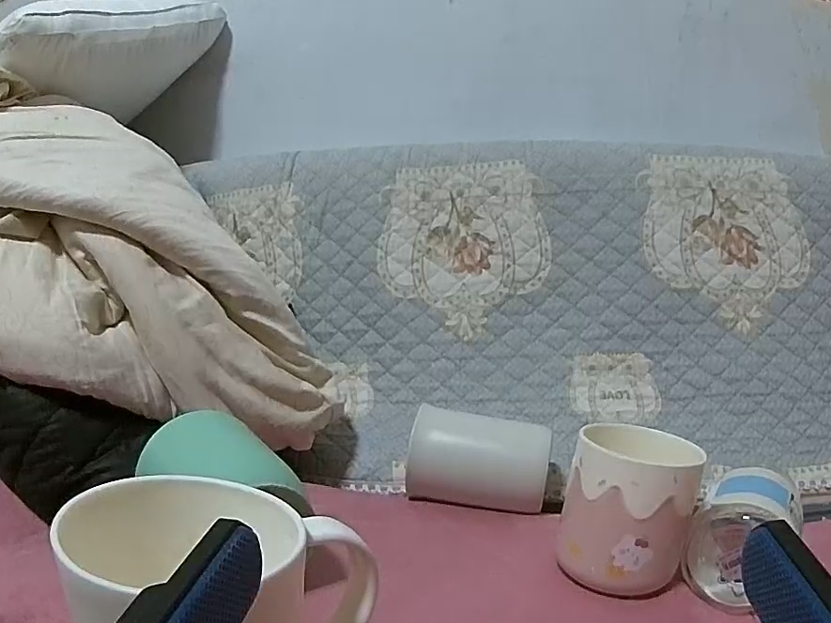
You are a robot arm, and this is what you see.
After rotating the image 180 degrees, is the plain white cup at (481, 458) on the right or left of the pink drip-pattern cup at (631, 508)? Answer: Right.
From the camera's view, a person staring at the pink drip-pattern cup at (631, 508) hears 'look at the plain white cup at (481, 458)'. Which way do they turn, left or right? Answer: Left.
